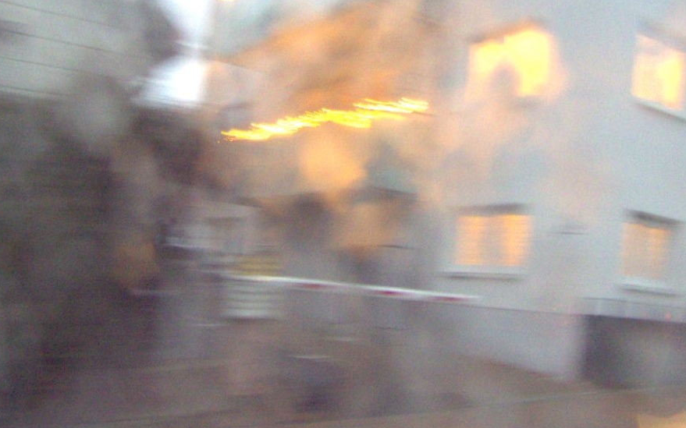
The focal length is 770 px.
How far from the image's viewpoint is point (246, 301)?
7581 millimetres

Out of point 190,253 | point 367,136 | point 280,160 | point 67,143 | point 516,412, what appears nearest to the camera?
point 67,143

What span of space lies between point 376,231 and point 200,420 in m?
7.39

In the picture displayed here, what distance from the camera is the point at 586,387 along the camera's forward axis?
34.3 ft

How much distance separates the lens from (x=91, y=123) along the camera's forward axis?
6.22 meters

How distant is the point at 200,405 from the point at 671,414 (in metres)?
5.42

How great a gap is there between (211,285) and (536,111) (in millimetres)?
6076

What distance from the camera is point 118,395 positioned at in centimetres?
655

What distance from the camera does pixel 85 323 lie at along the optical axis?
5.93 meters

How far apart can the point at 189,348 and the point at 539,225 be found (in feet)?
19.0

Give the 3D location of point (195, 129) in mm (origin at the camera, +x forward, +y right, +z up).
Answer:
(6441, -1252, 688)

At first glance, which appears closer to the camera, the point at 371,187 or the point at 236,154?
the point at 236,154

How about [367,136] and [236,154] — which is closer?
[236,154]

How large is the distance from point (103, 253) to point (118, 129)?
38.8 inches

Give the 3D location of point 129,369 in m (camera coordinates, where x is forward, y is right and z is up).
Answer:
(6.61, -1.90, -1.34)

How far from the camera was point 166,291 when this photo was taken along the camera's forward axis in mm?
6749

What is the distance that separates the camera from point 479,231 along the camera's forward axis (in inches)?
499

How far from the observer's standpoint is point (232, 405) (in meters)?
7.30

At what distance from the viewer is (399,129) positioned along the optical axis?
1329cm

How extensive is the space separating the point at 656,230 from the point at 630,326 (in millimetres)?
2471

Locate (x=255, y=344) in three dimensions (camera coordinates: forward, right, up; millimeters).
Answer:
(7727, -898, -1287)

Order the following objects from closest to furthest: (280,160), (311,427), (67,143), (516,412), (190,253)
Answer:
(67,143) < (311,427) < (190,253) < (516,412) < (280,160)

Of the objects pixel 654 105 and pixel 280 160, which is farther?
pixel 280 160
